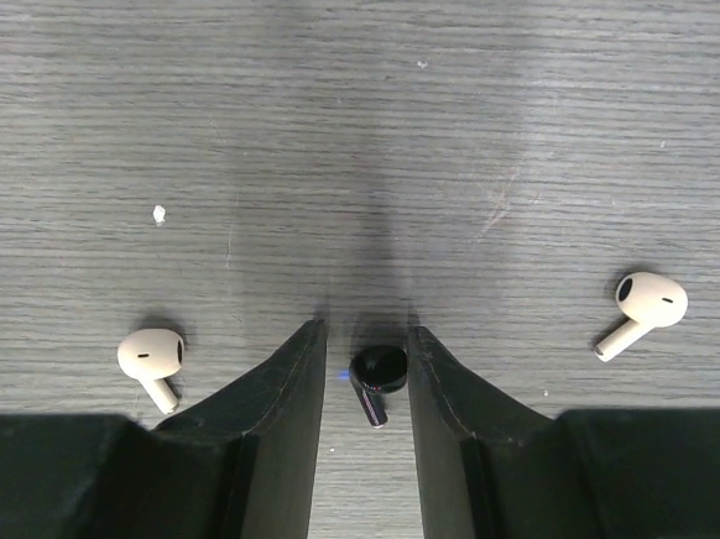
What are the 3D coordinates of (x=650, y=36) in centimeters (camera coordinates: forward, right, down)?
(12.0, 7.3, -5.9)

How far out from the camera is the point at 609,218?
138mm

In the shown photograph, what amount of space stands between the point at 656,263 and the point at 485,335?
2.18 inches

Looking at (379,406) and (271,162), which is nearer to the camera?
(271,162)

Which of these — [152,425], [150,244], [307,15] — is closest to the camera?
[307,15]

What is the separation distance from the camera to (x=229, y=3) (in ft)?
0.385

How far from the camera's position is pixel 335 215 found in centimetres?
13.7

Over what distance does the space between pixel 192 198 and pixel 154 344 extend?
4.4cm

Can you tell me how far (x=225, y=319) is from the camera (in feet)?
0.490

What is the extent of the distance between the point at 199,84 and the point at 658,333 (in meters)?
0.155

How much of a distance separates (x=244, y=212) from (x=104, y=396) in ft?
0.265

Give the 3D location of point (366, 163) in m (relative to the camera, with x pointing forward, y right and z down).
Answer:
(0.132, 0.002, -0.029)

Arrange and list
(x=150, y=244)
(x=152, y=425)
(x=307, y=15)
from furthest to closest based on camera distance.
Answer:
1. (x=152, y=425)
2. (x=150, y=244)
3. (x=307, y=15)

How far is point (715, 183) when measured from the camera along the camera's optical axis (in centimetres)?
13.4

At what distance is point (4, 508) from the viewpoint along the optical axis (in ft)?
0.099

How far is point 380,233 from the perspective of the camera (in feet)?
0.457

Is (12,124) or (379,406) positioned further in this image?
(379,406)

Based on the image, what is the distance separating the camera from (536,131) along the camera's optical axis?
129mm

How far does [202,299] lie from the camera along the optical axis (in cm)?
14.7

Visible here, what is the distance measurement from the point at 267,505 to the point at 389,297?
0.084 metres

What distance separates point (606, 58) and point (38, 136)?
14.9 cm

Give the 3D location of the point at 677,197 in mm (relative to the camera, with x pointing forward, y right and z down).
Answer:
(135, 91, -21)
